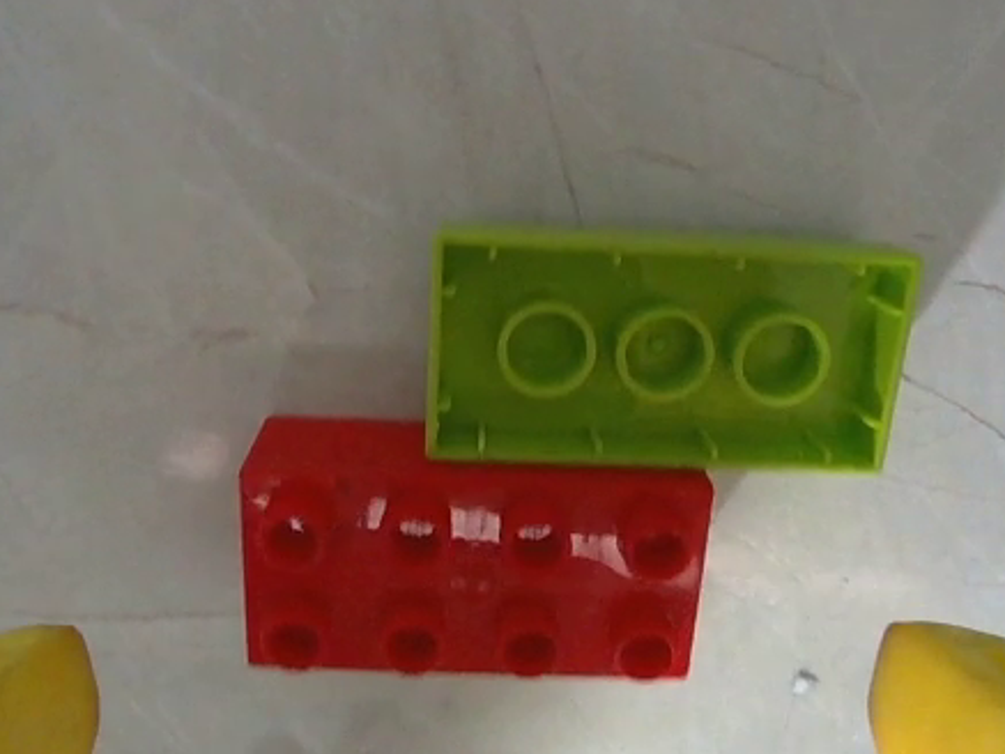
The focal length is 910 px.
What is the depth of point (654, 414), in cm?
12.5
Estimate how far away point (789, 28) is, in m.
0.121
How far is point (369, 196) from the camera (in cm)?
12.7
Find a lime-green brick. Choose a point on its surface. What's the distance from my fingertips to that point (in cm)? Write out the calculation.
Where the fingertips would meet: at (482, 675), depth ≈ 9.3 cm
Lime-green brick: at (587, 348), depth ≈ 12.0 cm
Ahead = object depth - fingertip depth = 12.0 - 9.3 = 2.7 cm
Right of the fingertips ≈ 1.4 cm
Down from the fingertips ≈ -3.3 cm
Distance = √(ahead² + right² + down²) = √(2.7² + 1.4² + (-3.3)²) = 4.5 cm
